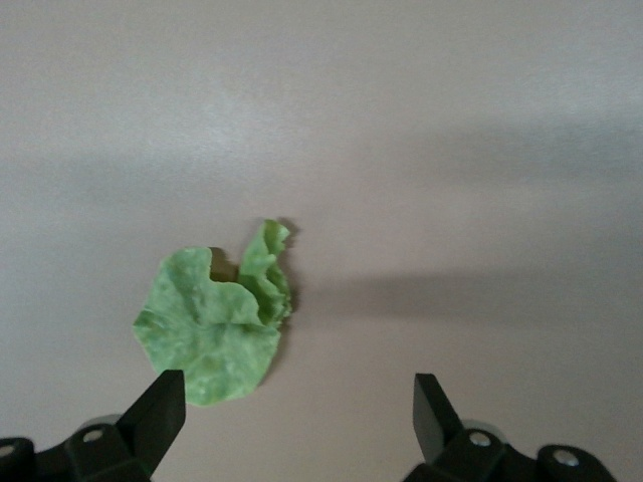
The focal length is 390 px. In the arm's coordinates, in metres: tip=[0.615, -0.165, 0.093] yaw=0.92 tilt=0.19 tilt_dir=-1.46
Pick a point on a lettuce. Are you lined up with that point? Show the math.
Lettuce: at (213, 330)
Spot straight below the gripper: (329, 306)
Offset right in the picture ≈ -0.082 m
Offset up in the picture ≈ -0.020 m
Picture right, in the arm's axes = (cos(yaw), sin(yaw)) = (cos(0.92), sin(0.92)) = (0.606, 0.796)
Picture up, in the arm's axes = (-sin(yaw), cos(yaw)) = (-0.796, 0.606)
Move = offset right * picture right + offset up * picture up = -0.082 * (0.606, 0.796) + (-0.020) * (-0.796, 0.606) = (-0.034, -0.077) m
New position = tip + move = (0.615, -0.165) + (-0.034, -0.077) = (0.581, -0.242) m
Distance to move = sqrt((-0.034)^2 + (-0.077)^2) = 0.084 m
Lined up (within 0.02 m)? 0.084 >= 0.02, so no
